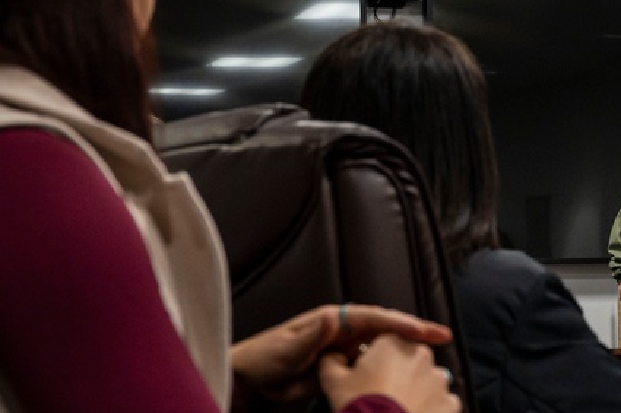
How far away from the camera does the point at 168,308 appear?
3.67 feet

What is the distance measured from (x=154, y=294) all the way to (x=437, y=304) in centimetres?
43

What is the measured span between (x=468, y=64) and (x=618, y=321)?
4510 millimetres

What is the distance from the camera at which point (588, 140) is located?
622 cm

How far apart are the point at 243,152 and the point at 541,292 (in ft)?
1.39

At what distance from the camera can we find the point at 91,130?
112cm

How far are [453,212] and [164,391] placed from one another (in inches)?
31.0

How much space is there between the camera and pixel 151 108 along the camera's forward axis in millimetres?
1310

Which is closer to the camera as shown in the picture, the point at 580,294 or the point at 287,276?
the point at 287,276

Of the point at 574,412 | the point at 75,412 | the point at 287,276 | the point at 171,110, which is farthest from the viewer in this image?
the point at 171,110

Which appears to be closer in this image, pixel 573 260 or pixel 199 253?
pixel 199 253

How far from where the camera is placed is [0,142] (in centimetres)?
105

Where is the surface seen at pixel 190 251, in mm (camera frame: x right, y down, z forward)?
(-87, 33, 1178)

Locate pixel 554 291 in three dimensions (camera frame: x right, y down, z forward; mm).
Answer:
(268, 93, 1740)

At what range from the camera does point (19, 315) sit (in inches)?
39.9

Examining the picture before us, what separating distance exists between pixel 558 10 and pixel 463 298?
467cm

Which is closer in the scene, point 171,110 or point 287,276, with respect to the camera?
point 287,276

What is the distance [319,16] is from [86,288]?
5179 mm

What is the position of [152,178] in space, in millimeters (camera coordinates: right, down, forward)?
(-114, -20, 1177)

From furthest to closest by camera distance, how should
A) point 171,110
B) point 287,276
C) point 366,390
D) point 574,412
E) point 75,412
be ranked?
point 171,110 → point 574,412 → point 287,276 → point 366,390 → point 75,412

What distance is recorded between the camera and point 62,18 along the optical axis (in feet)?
3.88

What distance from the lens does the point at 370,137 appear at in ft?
4.68

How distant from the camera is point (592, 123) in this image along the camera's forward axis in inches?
245
